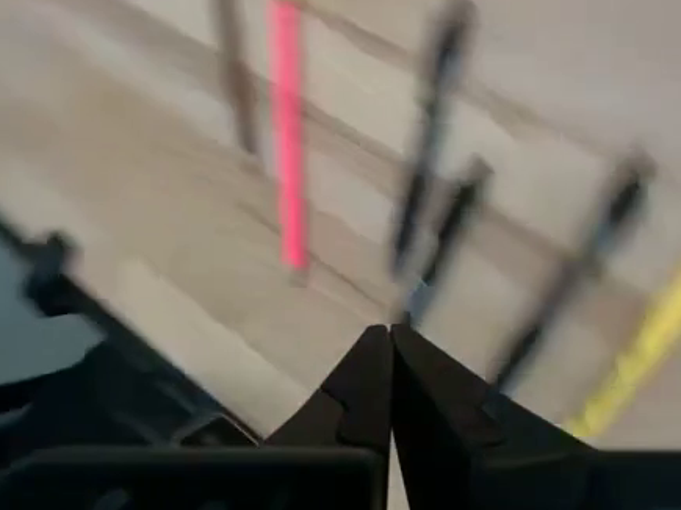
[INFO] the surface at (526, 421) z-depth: 0.06 metres.
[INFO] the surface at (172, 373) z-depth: 0.32 metres.
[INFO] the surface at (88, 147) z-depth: 0.34 metres.
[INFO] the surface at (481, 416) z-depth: 0.06 metres.
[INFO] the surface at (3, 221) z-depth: 0.38 metres.
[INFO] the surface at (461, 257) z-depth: 0.25 metres.
